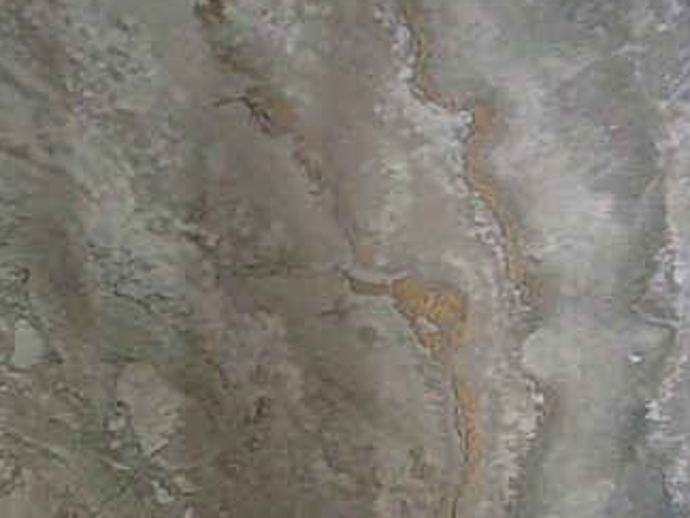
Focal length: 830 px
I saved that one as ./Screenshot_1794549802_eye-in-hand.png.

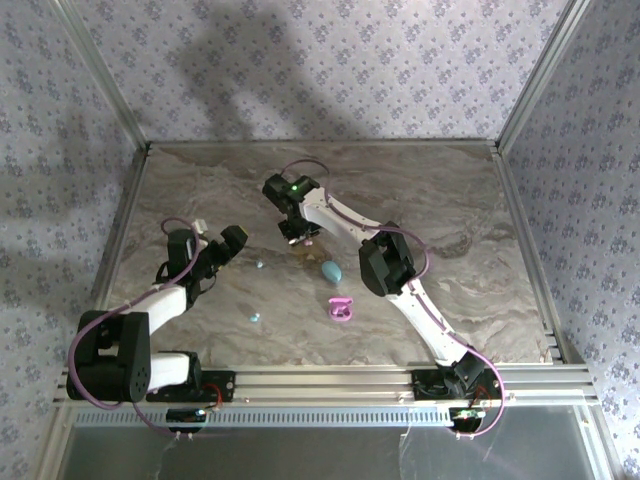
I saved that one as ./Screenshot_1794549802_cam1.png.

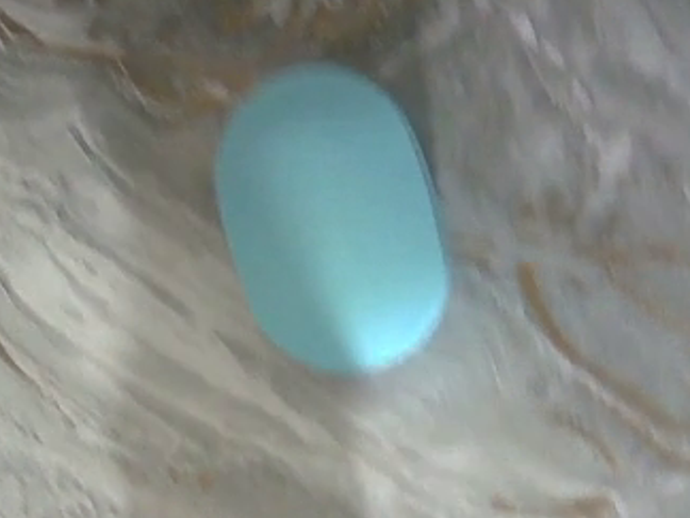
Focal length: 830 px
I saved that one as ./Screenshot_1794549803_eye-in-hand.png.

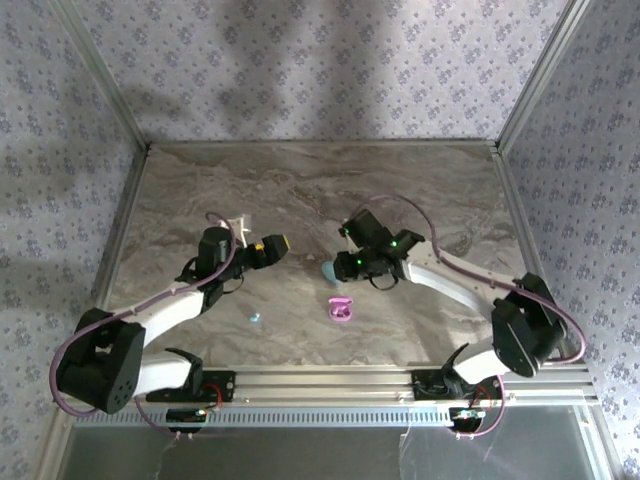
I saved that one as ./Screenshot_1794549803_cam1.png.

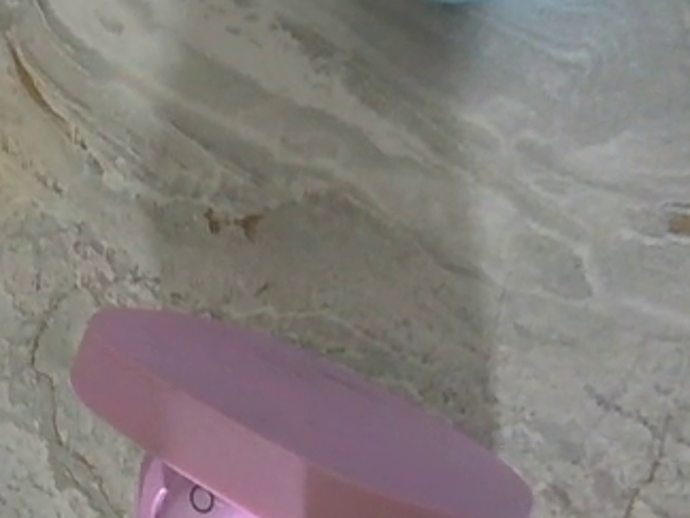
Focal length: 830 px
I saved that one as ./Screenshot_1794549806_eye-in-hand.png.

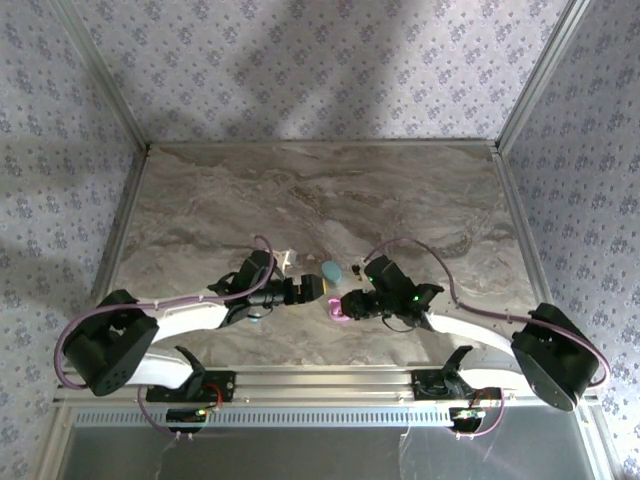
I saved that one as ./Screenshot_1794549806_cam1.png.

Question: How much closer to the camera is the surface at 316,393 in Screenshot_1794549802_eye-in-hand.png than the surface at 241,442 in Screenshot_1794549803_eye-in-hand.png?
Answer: 95 mm

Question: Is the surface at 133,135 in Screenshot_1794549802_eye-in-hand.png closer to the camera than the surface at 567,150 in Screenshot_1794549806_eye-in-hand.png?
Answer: Yes

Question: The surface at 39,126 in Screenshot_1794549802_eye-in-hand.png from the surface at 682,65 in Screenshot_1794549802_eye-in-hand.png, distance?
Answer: 69 mm

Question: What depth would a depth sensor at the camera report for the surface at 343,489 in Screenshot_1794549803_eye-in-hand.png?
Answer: 187 mm

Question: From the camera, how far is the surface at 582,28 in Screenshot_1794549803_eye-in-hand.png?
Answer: 173 mm

